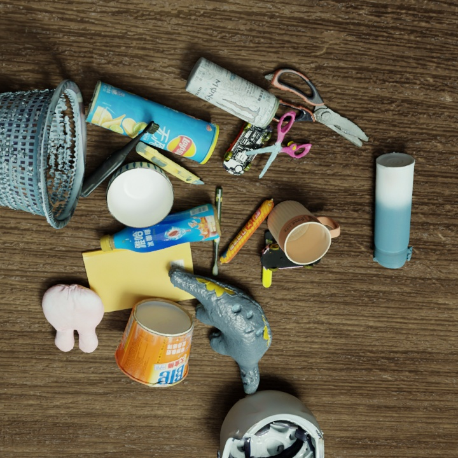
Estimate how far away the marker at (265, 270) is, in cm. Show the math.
Edges: (267, 232), (267, 288)
Physical size parallel to the image plane: about 10.9 cm
Apparent size = 288 - 232 = 56 px
Focal length: about 580 px
Distance from the camera = focal length * physical size / apparent size = 580 * 10.9 / 56 = 112.9 cm
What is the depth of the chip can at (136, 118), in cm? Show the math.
Edges: (91, 99), (216, 145)
Physical size parallel to the image plane: about 21.7 cm
Apparent size = sqrt((216 - 91)^2 + (145 - 99)^2) = 133 px
Distance from the camera = focal length * physical size / apparent size = 580 * 21.7 / 133 = 94.6 cm
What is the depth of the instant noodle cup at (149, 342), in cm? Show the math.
Edges: (154, 298), (154, 386)
Physical size parallel to the image plane: about 17.1 cm
Apparent size = 386 - 298 = 88 px
Distance from the camera = focal length * physical size / apparent size = 580 * 17.1 / 88 = 112.7 cm
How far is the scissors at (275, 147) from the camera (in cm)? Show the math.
Edges: (260, 172), (311, 147)
Physical size parallel to the image plane: about 9.8 cm
Apparent size = sqrt((311 - 260)^2 + (172 - 147)^2) = 57 px
Distance from the camera = focal length * physical size / apparent size = 580 * 9.8 / 57 = 99.7 cm
